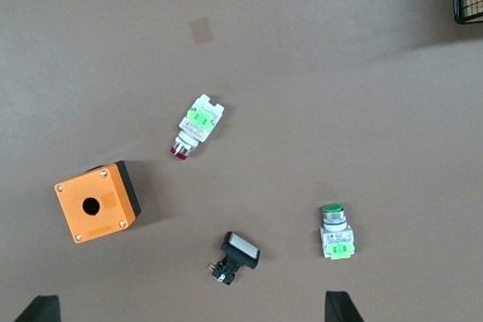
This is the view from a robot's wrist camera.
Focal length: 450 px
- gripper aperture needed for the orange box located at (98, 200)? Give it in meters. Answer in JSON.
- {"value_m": 0.088}
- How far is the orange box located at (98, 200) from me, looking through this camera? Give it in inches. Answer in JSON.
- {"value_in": 21.0}
